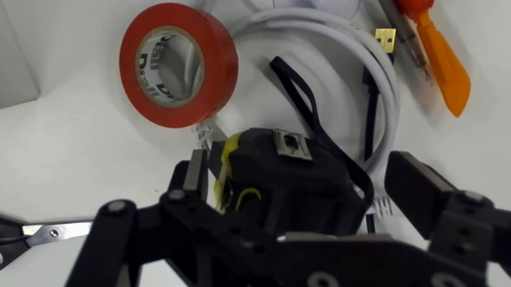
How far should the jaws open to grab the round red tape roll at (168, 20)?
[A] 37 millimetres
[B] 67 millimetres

B

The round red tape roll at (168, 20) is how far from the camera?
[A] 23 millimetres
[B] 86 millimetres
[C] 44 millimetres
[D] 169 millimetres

D

